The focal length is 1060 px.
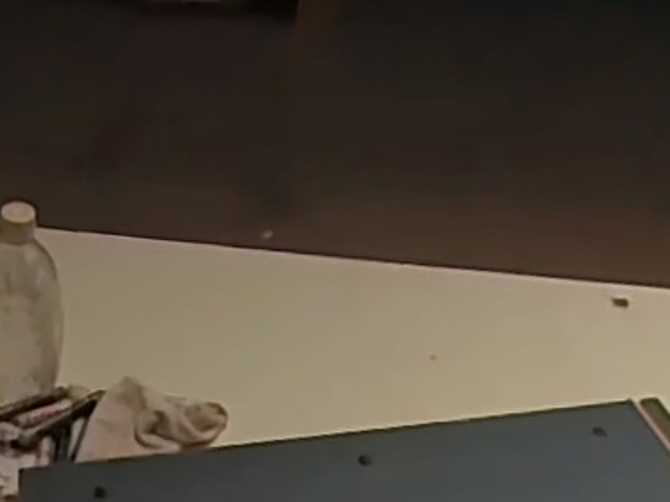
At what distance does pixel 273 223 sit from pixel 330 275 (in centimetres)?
150.3

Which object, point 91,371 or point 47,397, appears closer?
point 47,397

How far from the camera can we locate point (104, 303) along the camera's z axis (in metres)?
1.24

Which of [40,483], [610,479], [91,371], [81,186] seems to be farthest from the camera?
[81,186]

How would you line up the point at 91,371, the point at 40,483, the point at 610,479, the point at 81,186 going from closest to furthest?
the point at 40,483 → the point at 610,479 → the point at 91,371 → the point at 81,186

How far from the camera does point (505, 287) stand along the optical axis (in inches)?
49.31

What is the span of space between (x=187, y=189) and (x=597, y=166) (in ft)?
3.49

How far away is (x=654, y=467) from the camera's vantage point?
3.101 feet

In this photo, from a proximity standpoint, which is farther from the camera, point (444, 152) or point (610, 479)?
point (444, 152)

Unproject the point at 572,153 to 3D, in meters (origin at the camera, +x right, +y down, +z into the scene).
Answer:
(0.610, -0.251, 2.887)

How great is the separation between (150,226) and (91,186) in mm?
185

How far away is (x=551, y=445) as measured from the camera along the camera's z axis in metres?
0.94

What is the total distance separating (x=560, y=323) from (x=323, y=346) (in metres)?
0.27

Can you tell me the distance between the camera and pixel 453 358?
3.999ft

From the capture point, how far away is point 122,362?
48.56 inches

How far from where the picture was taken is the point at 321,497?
0.85 m

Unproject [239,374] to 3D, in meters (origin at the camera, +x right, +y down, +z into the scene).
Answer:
(-0.112, 0.146, 1.250)

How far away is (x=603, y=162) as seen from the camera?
288.0 cm

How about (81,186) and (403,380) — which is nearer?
(403,380)

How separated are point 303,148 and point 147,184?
416mm

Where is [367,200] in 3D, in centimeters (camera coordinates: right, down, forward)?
(8.2, -13.1, 280.2)

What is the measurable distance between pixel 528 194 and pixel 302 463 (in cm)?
212.0

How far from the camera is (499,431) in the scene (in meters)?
0.96
